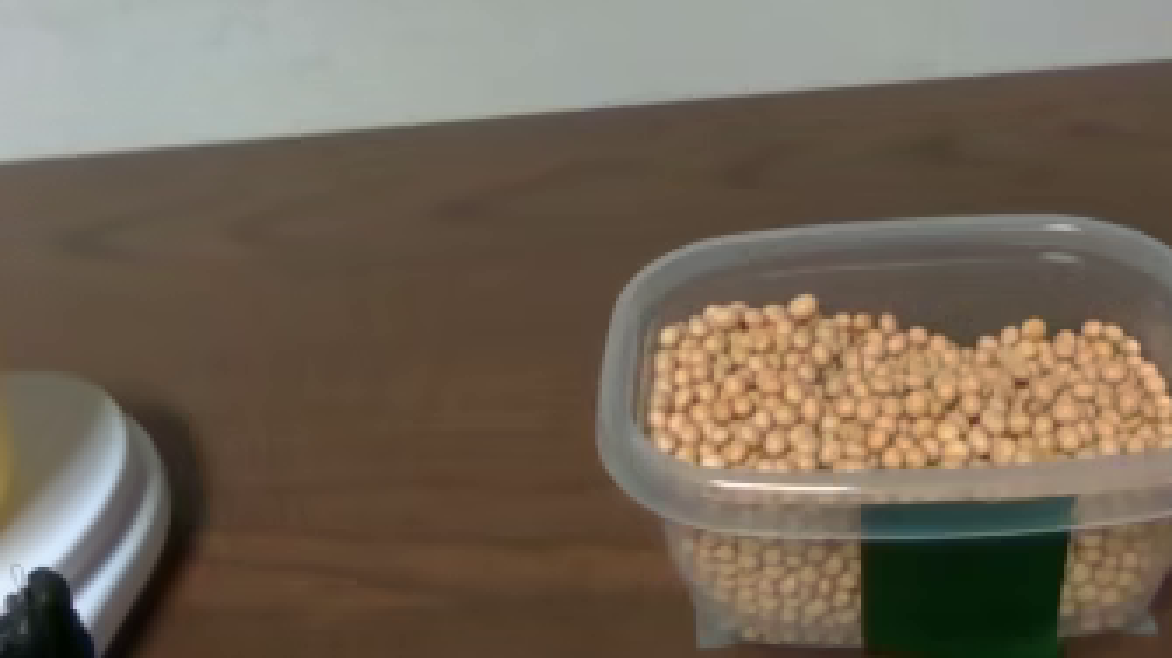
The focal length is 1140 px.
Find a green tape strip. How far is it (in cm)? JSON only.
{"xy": [960, 593], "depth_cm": 27.2}
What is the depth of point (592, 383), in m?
0.411
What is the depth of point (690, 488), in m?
0.262
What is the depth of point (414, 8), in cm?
60.2
